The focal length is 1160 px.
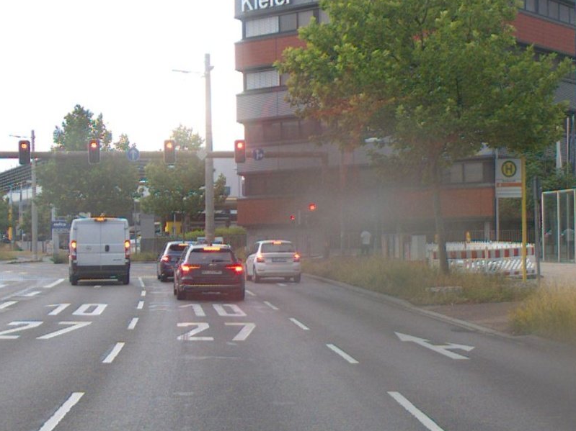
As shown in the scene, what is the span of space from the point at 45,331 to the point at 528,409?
1094 cm

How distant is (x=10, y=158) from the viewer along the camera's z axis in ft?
174

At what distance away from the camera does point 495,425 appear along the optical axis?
392 inches

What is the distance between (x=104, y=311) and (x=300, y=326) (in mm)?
5487

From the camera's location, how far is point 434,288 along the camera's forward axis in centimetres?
2908

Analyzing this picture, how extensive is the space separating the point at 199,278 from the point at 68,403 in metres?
18.8

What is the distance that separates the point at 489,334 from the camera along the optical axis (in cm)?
1992

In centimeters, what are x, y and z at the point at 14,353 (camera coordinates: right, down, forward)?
(-375, 181, 1595)

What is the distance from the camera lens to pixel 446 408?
35.9ft

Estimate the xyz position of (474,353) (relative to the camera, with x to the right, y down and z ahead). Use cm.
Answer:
(269, 190, 1670)

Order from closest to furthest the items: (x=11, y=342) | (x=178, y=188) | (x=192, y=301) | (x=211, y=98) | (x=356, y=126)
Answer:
(x=11, y=342)
(x=192, y=301)
(x=356, y=126)
(x=211, y=98)
(x=178, y=188)

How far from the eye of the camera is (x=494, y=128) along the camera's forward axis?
101ft

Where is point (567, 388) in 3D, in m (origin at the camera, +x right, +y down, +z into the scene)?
(3.04, 1.79, 12.61)

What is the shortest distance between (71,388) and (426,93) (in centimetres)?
1945

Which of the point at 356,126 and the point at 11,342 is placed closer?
the point at 11,342

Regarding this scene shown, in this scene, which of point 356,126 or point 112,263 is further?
point 112,263

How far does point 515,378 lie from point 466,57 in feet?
54.5

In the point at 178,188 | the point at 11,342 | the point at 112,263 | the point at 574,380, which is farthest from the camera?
the point at 178,188

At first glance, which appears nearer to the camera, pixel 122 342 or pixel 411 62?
pixel 122 342

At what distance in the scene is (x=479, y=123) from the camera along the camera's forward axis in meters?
29.3

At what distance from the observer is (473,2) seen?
29.6m

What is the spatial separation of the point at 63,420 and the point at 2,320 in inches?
514

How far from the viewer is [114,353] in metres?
15.9
